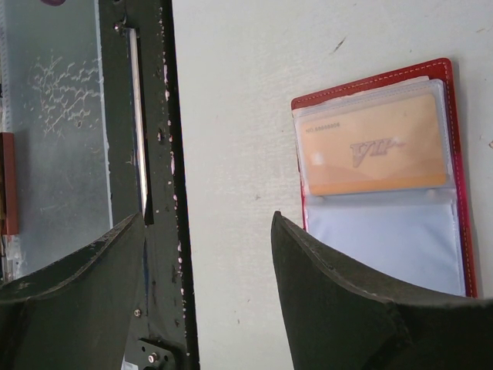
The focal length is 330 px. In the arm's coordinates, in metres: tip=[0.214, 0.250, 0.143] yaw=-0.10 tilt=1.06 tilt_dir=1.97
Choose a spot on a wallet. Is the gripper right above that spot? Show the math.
Wallet: pixel (385, 196)
Going straight down, the gripper lands at: (318, 205)
Offset right in the image ≈ 0.045 m
Offset up in the image ≈ 0.009 m
Image right, in the arm's axes = (cos(yaw), sin(yaw)) = (cos(-0.10), sin(-0.10)) = (0.995, -0.100)
Image up, in the arm's axes = (-sin(yaw), cos(yaw)) = (0.100, 0.995)
Move = offset right · image right + offset up · image up = 0.045 · (0.995, -0.100) + 0.009 · (0.100, 0.995) = (0.046, 0.004) m
New position = tip + move = (0.214, 0.250) + (0.046, 0.004) = (0.260, 0.254) m
Length of the move = √(0.046² + 0.004²) = 0.046 m
Lined up (within 0.02 m)? 0.046 ≥ 0.02, so no
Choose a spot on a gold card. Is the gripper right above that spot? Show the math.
Gold card: pixel (371, 149)
Going straight down, the gripper lands at: (318, 205)
Offset right in the image ≈ 0.037 m
Offset up in the image ≈ 0.039 m
Image right, in the arm's axes = (cos(yaw), sin(yaw)) = (cos(-0.10), sin(-0.10)) = (0.995, -0.100)
Image up, in the arm's axes = (-sin(yaw), cos(yaw)) = (0.100, 0.995)
Move = offset right · image right + offset up · image up = 0.037 · (0.995, -0.100) + 0.039 · (0.100, 0.995) = (0.041, 0.035) m
New position = tip + move = (0.214, 0.250) + (0.041, 0.035) = (0.255, 0.285) m
Length of the move = √(0.041² + 0.035²) = 0.054 m
Lined up (within 0.02 m)? 0.054 ≥ 0.02, so no
